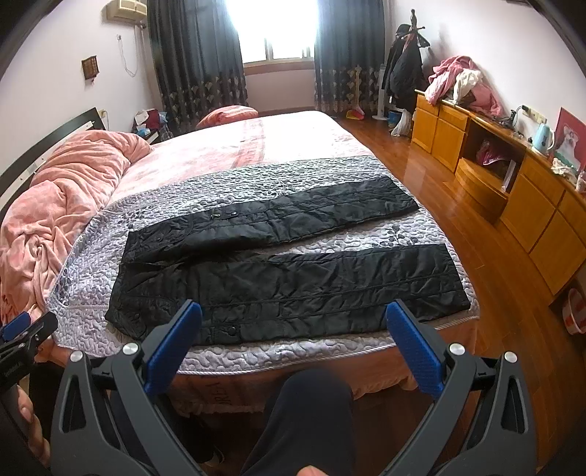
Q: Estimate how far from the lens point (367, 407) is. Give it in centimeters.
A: 62.5
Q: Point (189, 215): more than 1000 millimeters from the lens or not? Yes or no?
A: no
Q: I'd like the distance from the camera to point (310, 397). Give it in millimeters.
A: 300
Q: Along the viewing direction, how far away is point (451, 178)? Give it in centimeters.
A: 162.0
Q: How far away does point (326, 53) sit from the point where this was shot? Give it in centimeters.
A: 232.7
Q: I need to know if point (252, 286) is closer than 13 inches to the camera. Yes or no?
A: no
